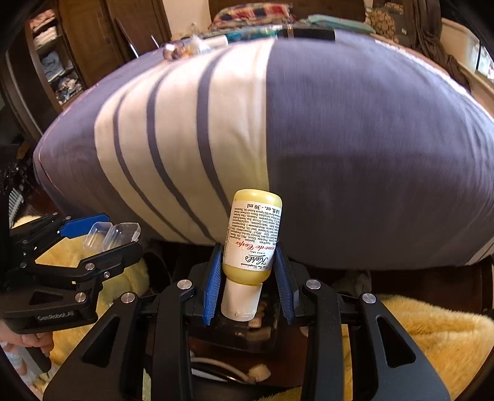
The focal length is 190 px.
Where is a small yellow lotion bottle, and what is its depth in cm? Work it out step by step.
Location: (253, 240)
Endpoints: (222, 250), (272, 260)
Apparent size = √((272 − 222)² + (260 − 250)²) = 51 px
Actual size ≈ 3.0 cm
Distance = focal length × actual size / apparent size = 190 × 3.0 / 51 = 11.2 cm
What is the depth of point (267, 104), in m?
0.115
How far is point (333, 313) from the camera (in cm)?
5.5
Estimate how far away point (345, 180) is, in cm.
11.9
